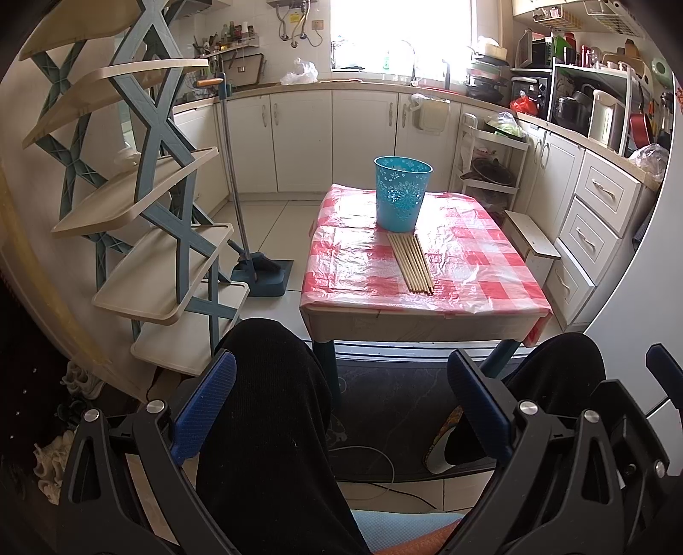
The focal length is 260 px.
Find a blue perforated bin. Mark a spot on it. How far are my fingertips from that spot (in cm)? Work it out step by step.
Where the fingertips would meet: at (339, 345), depth ≈ 13.1 cm
Blue perforated bin: at (401, 180), depth ≈ 52.2 cm
Forward = object depth - fingertip depth = 52.2 - 13.1 = 39.1 cm
Right of the fingertips ≈ 13.2 cm
Down from the fingertips ≈ -24.1 cm
Total distance = √(forward² + right² + down²) = √(39.1² + 13.2² + (-24.1)²) = 47.8 cm
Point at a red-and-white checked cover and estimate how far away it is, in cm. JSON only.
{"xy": [480, 274], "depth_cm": 49.3}
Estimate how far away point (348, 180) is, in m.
1.578
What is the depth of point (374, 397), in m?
0.721
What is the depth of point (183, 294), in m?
0.337
